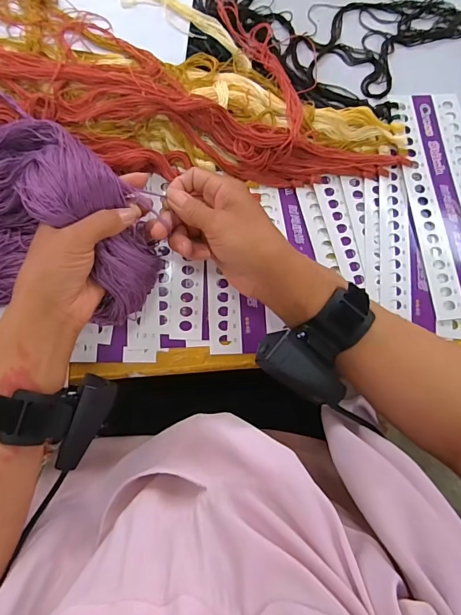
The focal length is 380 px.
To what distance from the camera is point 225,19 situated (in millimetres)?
385

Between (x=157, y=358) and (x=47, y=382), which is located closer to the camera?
(x=47, y=382)

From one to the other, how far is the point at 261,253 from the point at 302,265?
0.033 m

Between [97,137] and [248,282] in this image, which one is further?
[97,137]

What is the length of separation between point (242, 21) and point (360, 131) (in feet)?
0.603

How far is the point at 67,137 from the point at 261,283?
207 mm

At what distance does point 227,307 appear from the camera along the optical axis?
372 mm

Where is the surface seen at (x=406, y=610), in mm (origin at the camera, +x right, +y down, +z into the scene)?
(65, 112, 170)

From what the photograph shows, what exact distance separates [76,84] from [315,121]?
0.250m

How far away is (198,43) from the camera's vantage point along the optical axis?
37.4 centimetres

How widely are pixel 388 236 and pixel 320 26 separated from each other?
260 millimetres

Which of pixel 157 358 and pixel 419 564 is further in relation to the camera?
pixel 157 358

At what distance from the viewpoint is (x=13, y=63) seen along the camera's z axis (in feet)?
1.107

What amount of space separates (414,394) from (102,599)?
0.237 m

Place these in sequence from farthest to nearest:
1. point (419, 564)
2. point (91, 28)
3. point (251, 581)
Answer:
point (91, 28), point (251, 581), point (419, 564)

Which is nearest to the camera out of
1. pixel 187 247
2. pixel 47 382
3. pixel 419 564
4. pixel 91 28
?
pixel 419 564

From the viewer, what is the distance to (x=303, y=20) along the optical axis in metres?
0.407

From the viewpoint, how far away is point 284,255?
0.967 feet

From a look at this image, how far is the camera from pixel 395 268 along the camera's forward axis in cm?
39.1

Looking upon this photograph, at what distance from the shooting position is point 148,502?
30.0cm

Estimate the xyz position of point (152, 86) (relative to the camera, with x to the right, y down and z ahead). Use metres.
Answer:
(-0.077, -0.217, 0.339)

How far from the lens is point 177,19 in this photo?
37.7 centimetres

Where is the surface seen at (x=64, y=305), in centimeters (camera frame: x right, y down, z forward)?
(-12.6, -0.3, 28.1)
